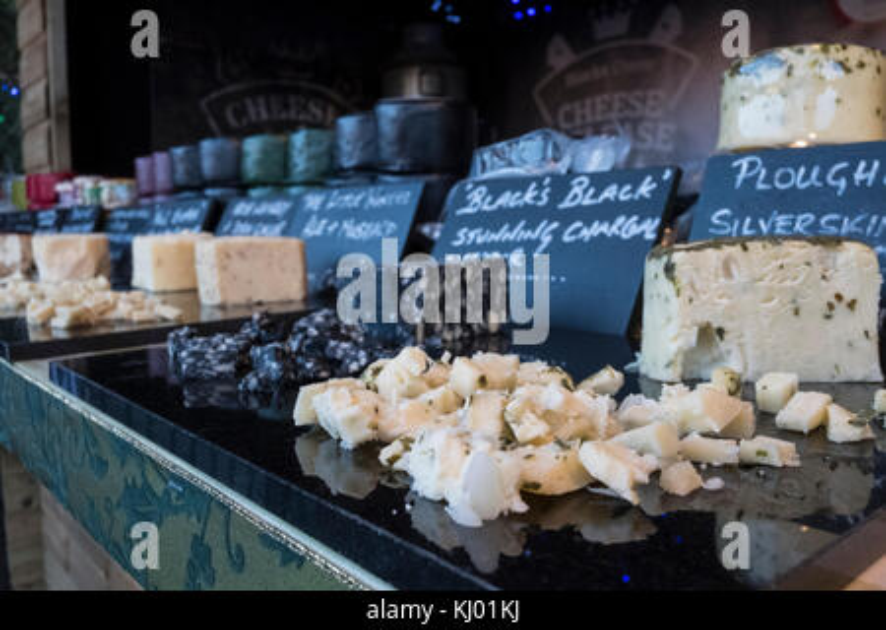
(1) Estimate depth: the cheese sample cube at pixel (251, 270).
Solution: 108.4 cm
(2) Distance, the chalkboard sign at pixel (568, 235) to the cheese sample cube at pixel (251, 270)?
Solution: 32.0 cm
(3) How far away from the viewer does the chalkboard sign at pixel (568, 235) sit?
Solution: 92.1 cm
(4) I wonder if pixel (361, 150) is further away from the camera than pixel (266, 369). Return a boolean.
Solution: true
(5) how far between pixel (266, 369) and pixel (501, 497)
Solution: 22.2 cm
